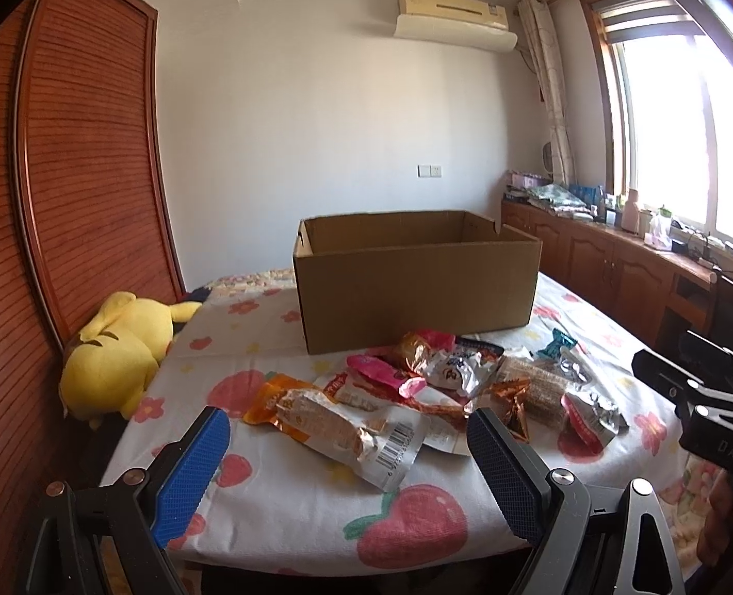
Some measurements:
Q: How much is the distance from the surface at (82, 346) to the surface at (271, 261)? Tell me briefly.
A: Roughly 155 cm.
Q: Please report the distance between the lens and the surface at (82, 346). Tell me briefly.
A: 44 cm.
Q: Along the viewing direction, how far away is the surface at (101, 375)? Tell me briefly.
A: 44 cm, roughly.
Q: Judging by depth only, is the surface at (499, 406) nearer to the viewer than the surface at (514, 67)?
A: Yes
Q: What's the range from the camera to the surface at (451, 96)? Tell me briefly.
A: Roughly 169 cm from the viewpoint.
